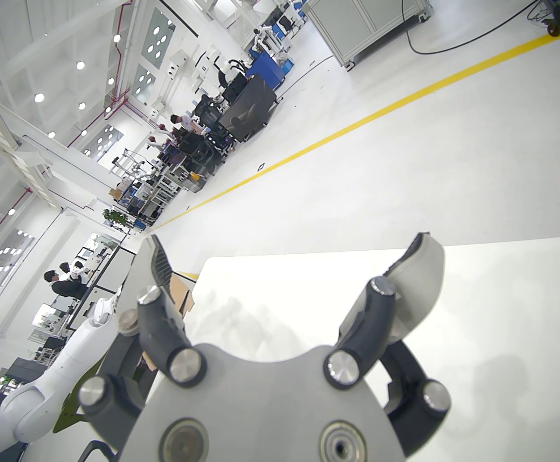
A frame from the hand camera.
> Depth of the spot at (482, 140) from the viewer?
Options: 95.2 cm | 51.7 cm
95.2 cm
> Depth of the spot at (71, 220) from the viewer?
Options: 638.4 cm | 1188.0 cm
638.4 cm
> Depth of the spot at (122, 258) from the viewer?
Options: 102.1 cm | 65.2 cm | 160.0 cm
160.0 cm
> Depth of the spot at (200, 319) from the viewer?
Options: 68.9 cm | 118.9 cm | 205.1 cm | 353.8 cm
68.9 cm
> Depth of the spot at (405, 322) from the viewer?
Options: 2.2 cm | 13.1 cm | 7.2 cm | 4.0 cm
7.2 cm
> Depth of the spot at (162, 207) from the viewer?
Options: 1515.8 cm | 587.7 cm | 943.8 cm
587.7 cm
